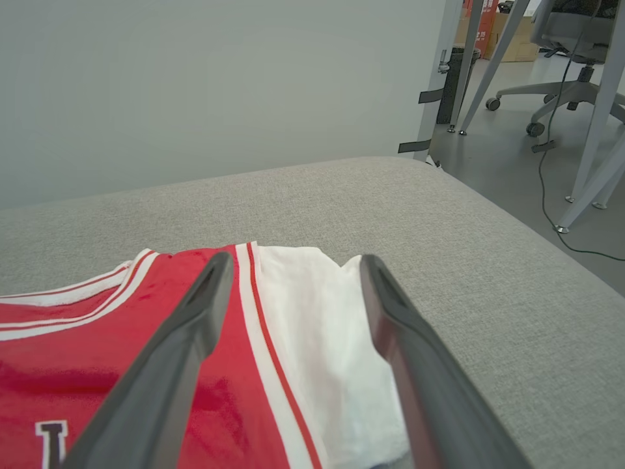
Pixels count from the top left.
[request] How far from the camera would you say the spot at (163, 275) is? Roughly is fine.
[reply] Looks like 8 inches.
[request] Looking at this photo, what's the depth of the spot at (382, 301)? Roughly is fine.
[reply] About 3 inches.
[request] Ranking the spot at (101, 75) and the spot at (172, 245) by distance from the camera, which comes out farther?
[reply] Looks like the spot at (101, 75).
